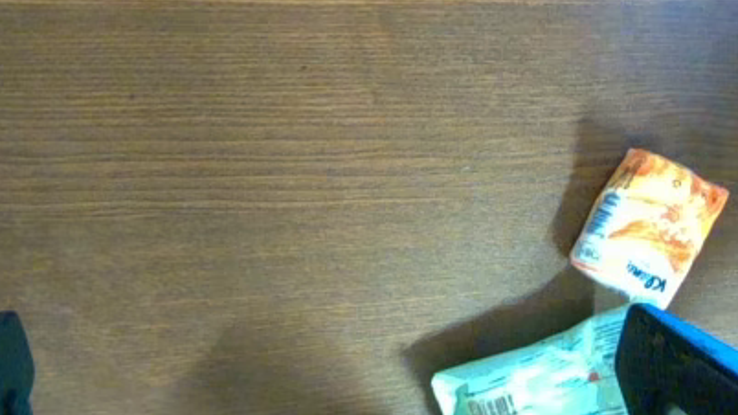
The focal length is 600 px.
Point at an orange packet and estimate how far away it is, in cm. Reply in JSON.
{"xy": [659, 206], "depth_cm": 31.7}
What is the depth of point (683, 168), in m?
0.32
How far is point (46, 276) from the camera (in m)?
0.29
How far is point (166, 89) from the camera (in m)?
0.30
